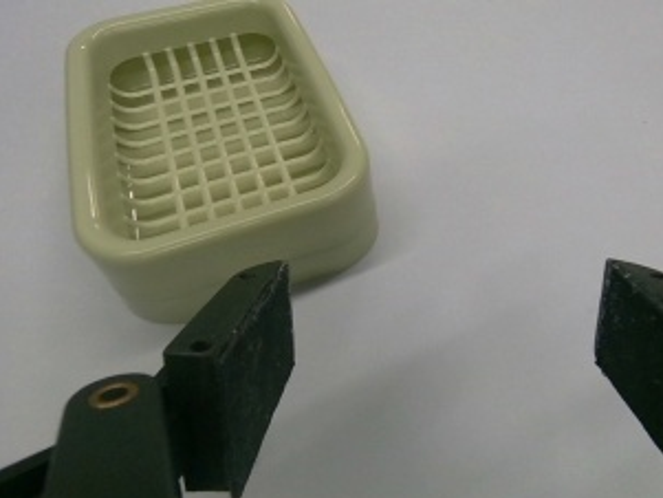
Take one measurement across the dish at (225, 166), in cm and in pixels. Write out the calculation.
Real span ~ 8.4 cm
Edges: (72, 195), (344, 106)
Span in the image = sqrt((344 - 72)**2 + (195 - 106)**2) = 286 px
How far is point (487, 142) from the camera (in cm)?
19.3
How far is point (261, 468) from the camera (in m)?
0.125
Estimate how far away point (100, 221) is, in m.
0.131
